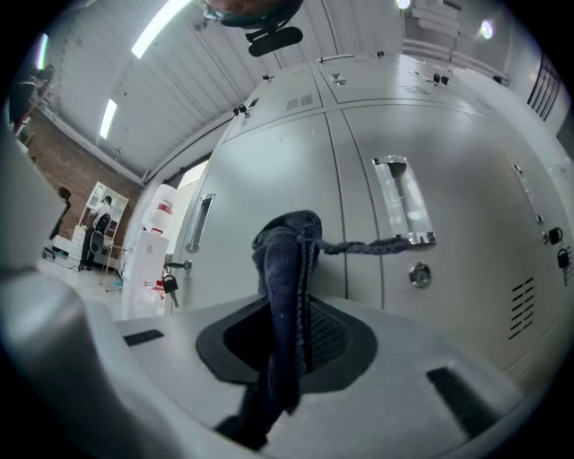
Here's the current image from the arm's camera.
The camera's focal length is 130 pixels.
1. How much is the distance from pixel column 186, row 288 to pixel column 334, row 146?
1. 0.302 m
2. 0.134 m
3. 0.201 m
1.
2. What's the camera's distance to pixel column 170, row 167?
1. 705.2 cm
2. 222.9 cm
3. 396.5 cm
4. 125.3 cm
2.
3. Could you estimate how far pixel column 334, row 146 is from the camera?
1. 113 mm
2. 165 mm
2.
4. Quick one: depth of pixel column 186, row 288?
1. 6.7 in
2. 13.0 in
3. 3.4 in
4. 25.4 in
1.
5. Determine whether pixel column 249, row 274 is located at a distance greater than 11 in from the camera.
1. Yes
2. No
2.
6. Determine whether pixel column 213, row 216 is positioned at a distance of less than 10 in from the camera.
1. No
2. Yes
2.
